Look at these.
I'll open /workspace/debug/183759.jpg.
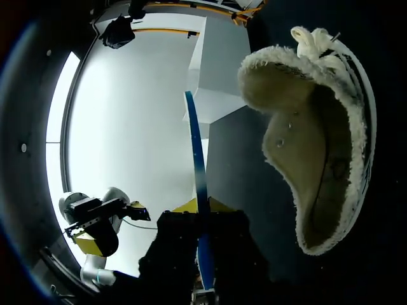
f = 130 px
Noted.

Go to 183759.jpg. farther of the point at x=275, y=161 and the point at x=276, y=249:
point at x=276, y=249
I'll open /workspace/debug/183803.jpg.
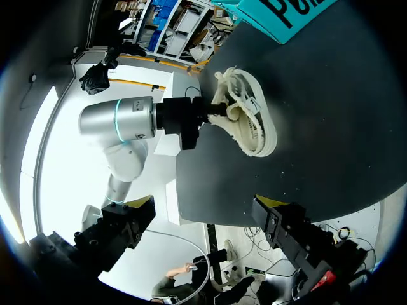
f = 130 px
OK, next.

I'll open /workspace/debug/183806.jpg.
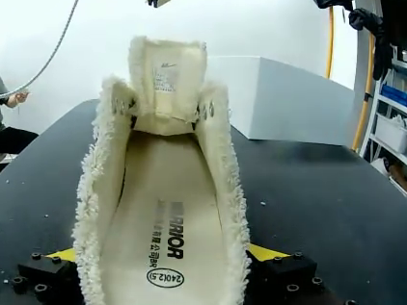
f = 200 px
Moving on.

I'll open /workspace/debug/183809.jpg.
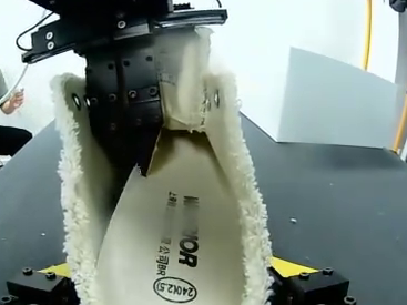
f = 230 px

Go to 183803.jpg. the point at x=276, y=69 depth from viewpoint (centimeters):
24.2
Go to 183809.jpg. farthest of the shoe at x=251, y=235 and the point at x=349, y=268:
point at x=349, y=268
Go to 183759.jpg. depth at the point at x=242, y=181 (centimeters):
33.1
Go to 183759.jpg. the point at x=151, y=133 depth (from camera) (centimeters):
135.1
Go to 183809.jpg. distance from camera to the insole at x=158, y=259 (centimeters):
9.5
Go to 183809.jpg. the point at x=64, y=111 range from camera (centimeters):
9.8
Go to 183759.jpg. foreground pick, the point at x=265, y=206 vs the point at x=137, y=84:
point at x=265, y=206
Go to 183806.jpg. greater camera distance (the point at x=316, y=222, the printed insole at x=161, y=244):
point at x=316, y=222
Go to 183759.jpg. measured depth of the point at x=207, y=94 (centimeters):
29.0
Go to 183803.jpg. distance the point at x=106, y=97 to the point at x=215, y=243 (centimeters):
251.5
